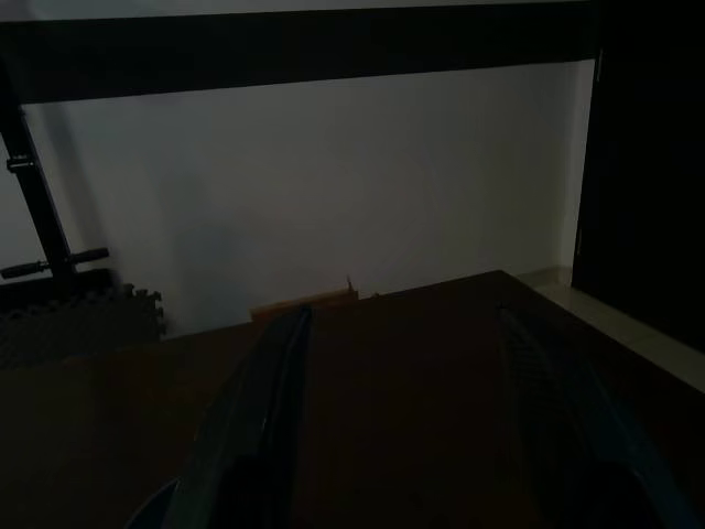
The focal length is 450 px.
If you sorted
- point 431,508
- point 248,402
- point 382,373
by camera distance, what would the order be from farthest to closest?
1. point 382,373
2. point 431,508
3. point 248,402

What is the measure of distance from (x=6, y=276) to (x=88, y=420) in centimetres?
91.0

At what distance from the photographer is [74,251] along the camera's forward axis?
1.32 m

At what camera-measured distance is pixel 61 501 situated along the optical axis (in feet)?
1.09

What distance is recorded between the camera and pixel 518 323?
3.82 inches

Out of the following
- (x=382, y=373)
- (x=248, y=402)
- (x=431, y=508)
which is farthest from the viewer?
(x=382, y=373)

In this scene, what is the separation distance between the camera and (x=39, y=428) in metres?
0.42

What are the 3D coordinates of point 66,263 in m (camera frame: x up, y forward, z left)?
(-0.009, 1.158, 0.747)

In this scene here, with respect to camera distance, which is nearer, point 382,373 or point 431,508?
point 431,508

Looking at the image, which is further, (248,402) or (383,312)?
(383,312)

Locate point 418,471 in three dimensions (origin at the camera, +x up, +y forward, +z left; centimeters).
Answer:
(-15.7, 33.2, -4.9)

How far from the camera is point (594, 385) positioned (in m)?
0.08

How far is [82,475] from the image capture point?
355 millimetres

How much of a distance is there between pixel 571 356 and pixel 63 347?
1345mm

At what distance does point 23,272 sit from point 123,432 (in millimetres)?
954

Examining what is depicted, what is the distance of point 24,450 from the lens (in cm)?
39.1

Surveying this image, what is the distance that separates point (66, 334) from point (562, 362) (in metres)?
1.33

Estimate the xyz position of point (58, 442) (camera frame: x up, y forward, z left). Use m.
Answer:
(-0.163, 0.397, 0.262)

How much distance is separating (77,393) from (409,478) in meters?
0.36

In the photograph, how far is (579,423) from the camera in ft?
0.23

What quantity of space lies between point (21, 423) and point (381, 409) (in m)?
0.35

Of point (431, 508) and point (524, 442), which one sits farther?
point (431, 508)

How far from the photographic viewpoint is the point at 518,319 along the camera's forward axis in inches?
3.88
